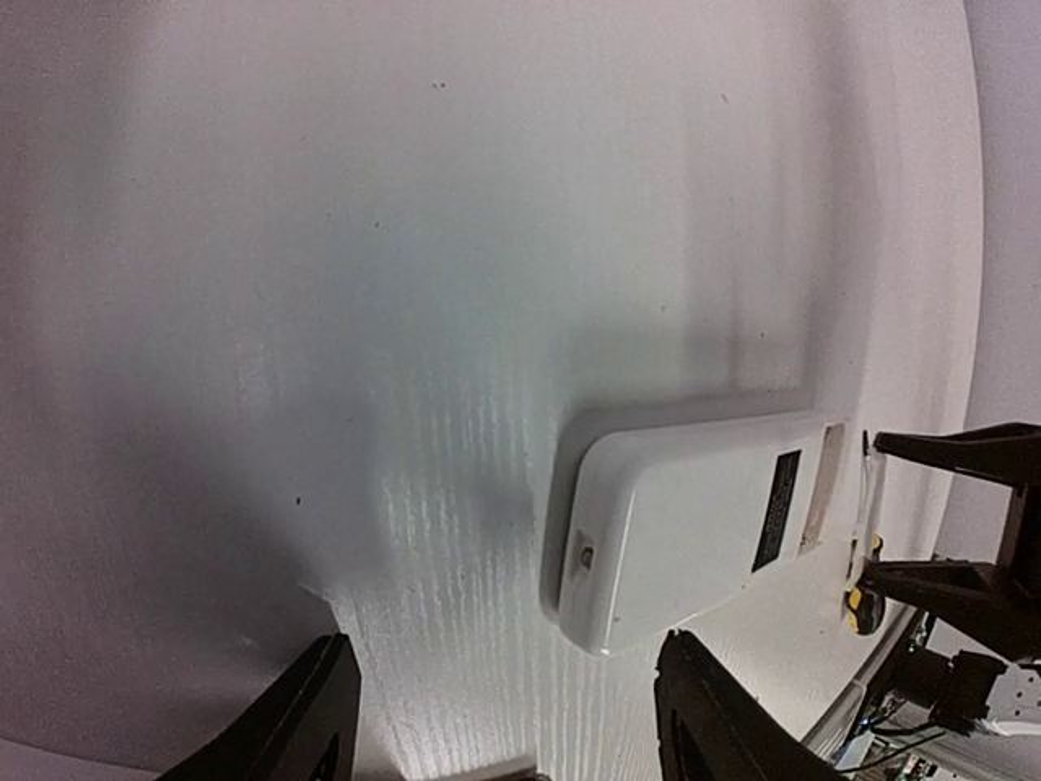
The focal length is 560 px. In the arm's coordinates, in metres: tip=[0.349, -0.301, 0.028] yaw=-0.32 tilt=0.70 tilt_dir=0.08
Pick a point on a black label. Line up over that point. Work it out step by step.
Black label: pixel (786, 471)
Where the gripper would land: (444, 617)
Offset right in the image ~ 0.103 m
Offset up in the image ~ 0.015 m
Image right, in the arm's axes = (cos(yaw), sin(yaw)) = (cos(-0.32), sin(-0.32)) = (0.949, -0.315)
Image up, in the arm's axes = (-sin(yaw), cos(yaw)) = (0.315, 0.949)
Move = offset right * image right + offset up * image up = 0.103 * (0.949, -0.315) + 0.015 * (0.315, 0.949) = (0.102, -0.018) m
Target = tip + move = (0.349, -0.301) + (0.102, -0.018) = (0.451, -0.319) m
Distance to move = sqrt(0.102**2 + (-0.018)**2) = 0.104 m
Lined up before moving (within 0.02 m)? 0.104 >= 0.02, so no
